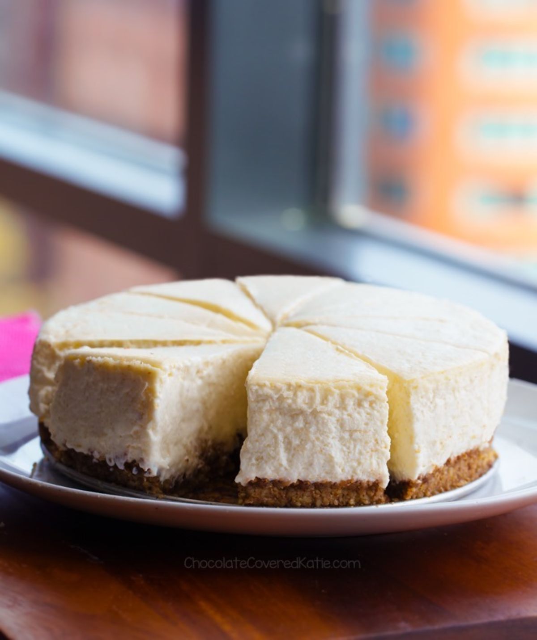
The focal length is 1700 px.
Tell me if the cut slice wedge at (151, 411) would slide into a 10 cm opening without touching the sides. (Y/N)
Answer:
Y
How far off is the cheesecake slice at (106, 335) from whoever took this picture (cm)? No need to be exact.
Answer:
81 cm
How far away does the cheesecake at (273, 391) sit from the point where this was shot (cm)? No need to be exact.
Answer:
74 cm
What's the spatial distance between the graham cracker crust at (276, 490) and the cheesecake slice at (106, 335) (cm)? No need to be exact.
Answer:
13 cm
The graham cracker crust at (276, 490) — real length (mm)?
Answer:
193 mm
